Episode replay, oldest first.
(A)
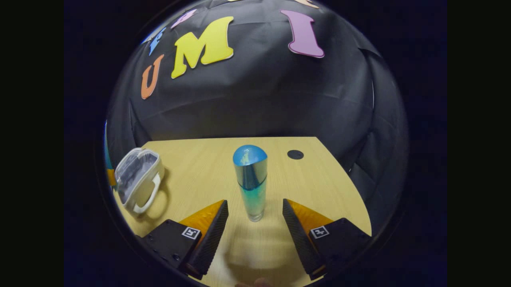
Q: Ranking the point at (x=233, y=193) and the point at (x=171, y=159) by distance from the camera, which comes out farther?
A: The point at (x=171, y=159).
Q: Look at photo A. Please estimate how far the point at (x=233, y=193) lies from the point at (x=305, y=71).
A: 59.8 centimetres.
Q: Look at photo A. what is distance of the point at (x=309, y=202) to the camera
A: 25.7 centimetres.
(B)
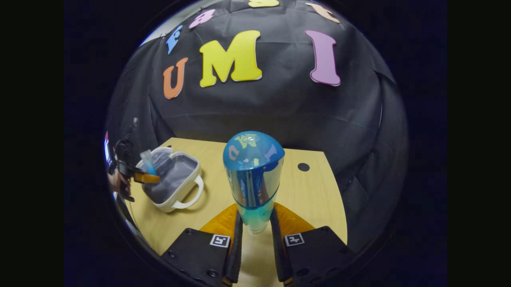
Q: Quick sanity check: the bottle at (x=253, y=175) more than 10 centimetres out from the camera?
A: No.
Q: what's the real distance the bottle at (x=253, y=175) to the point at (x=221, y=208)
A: 37.9 centimetres.
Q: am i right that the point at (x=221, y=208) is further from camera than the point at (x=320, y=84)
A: No.
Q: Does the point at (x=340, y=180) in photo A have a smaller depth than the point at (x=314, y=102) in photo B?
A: Yes.
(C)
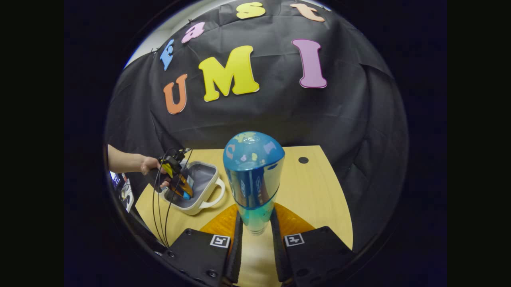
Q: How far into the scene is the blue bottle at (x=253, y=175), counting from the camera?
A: 6.7 centimetres.
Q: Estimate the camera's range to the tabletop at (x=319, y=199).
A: 43.6 centimetres.
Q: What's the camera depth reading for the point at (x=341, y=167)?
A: 87.0 centimetres.
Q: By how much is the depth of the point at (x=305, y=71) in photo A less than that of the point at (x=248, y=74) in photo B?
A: 9.0 centimetres.
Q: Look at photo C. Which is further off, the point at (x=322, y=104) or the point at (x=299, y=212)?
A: The point at (x=322, y=104).
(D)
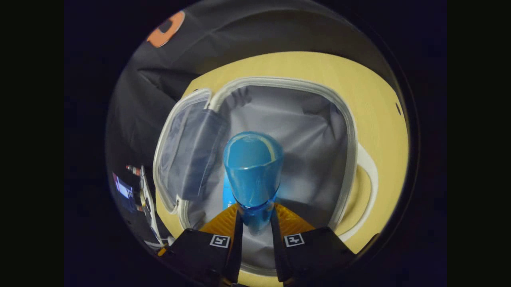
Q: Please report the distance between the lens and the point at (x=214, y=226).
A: 8.8 centimetres.
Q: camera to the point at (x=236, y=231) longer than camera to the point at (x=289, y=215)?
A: No.
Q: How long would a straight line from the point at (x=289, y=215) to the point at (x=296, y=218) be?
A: 0.8 centimetres.
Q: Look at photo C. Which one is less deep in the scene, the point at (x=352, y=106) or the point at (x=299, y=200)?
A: The point at (x=299, y=200).
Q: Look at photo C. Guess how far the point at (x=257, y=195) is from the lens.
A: 7.6 centimetres.
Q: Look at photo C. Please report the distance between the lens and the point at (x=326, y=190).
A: 46.4 centimetres.
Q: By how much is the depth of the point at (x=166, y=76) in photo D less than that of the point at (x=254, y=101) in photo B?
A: 21.9 centimetres.
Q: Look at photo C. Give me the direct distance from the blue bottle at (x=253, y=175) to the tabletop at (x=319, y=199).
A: 48.3 centimetres.
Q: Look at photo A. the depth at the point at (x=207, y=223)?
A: 9.3 centimetres.
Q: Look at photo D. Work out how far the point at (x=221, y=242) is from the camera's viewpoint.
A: 6.4 centimetres.
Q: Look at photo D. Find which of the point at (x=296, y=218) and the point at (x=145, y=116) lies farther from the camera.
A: The point at (x=145, y=116).
